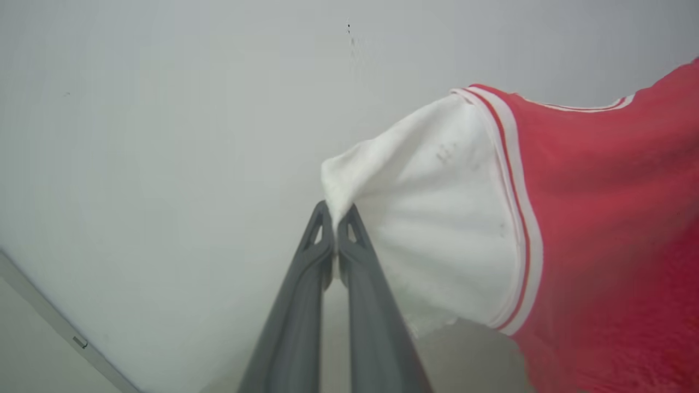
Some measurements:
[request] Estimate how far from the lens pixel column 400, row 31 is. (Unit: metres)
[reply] ~0.506 metres
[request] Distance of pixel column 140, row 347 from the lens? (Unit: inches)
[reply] ~23.2 inches
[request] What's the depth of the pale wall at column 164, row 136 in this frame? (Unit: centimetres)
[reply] ~47.2 centimetres
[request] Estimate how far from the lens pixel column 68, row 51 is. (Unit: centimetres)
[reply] ~36.7 centimetres
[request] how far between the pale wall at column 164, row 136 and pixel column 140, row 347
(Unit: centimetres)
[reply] ~49.7 centimetres
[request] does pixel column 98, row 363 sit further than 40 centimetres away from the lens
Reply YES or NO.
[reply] YES
